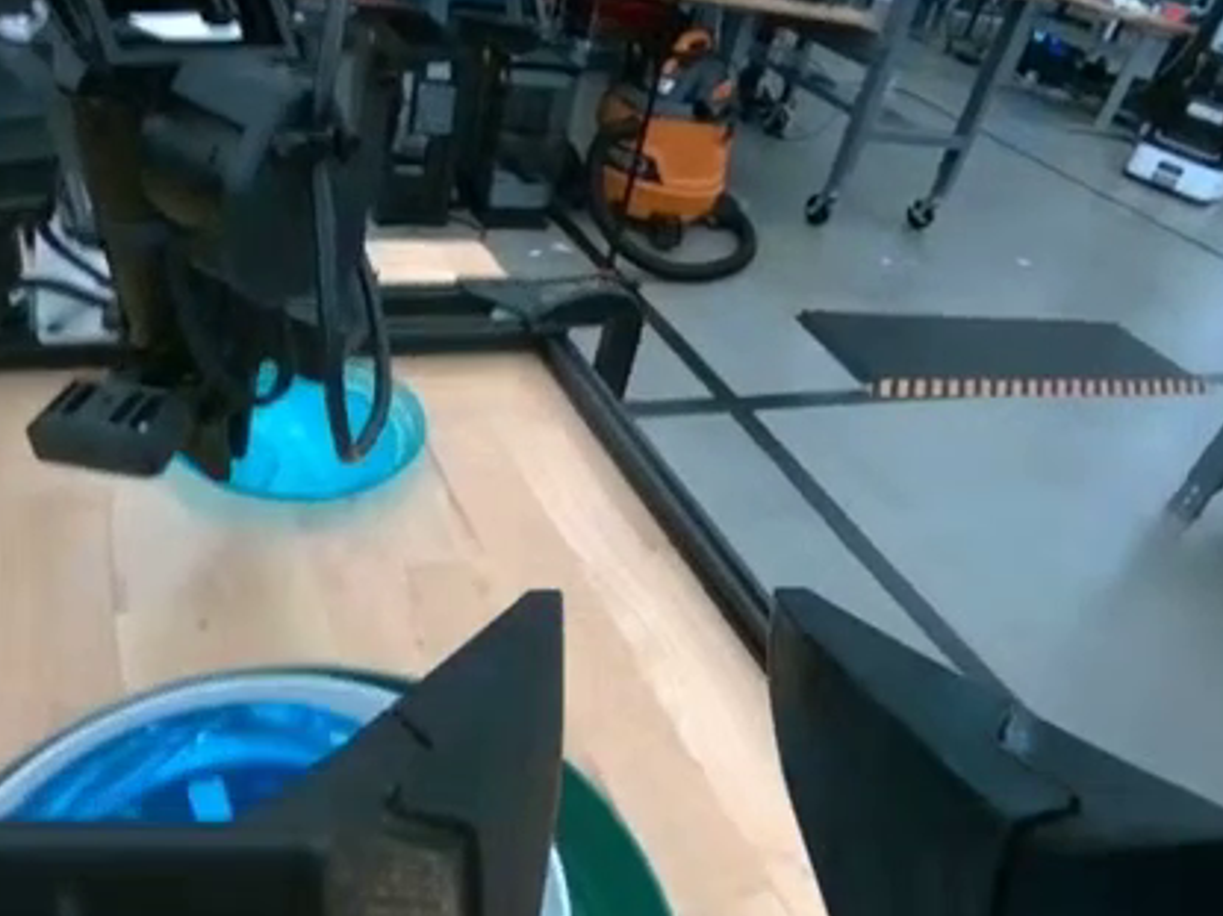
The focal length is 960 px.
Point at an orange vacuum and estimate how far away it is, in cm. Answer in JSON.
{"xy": [655, 160], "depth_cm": 324.7}
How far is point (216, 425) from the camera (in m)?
0.441
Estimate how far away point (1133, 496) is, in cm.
261.9
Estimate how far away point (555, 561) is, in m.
0.535
